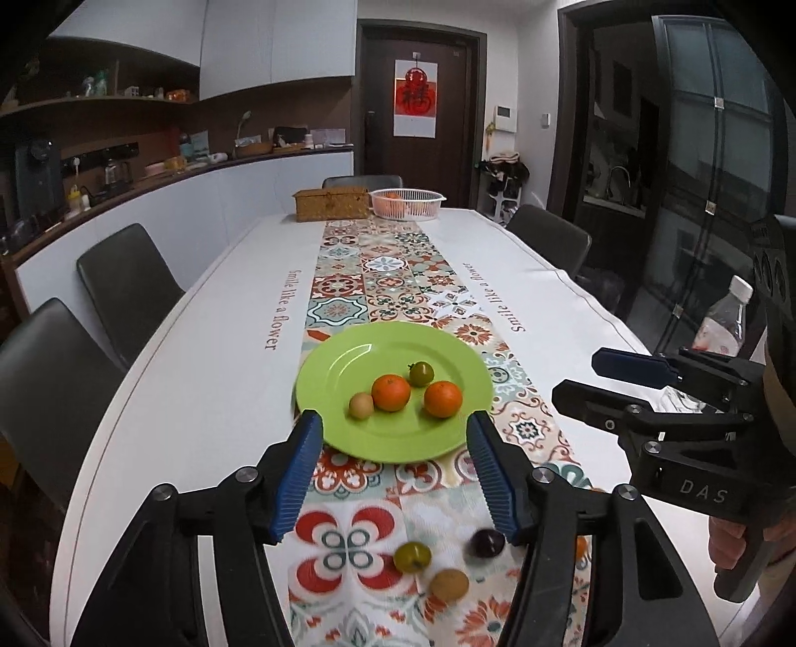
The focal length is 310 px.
Query: Pulled directly away from the camera, would the dark plum lead the way ahead of the small brown fruit at column 361, row 406?
Result: no
Query: If the picture were mirrored top-to-bottom, would the small brown fruit at column 361, row 406 then sit nearer the bottom edge than the dark plum?
Result: yes
